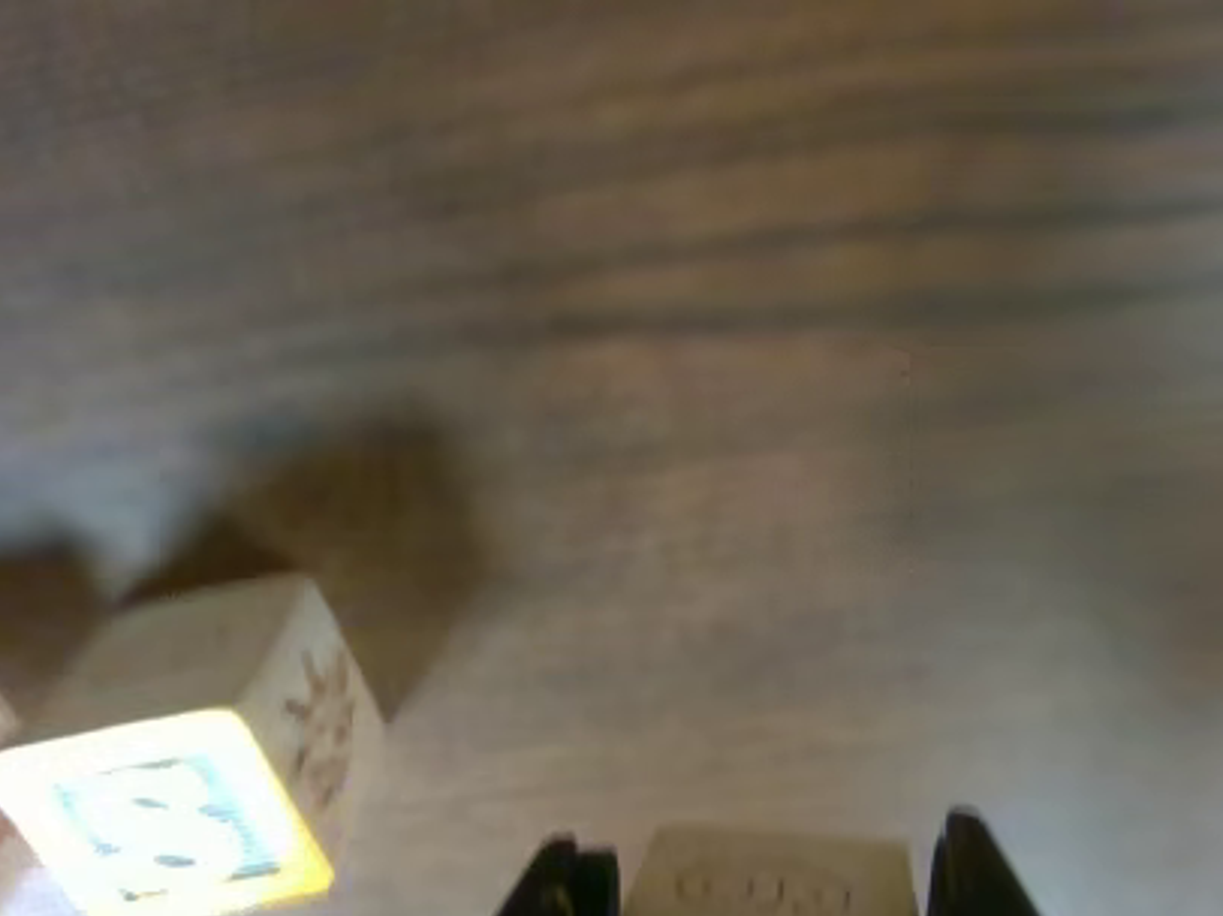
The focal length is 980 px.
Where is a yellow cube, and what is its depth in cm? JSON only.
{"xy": [173, 793], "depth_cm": 11.5}
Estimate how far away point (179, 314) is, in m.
0.12
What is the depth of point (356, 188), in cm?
11.3
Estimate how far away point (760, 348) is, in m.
0.13
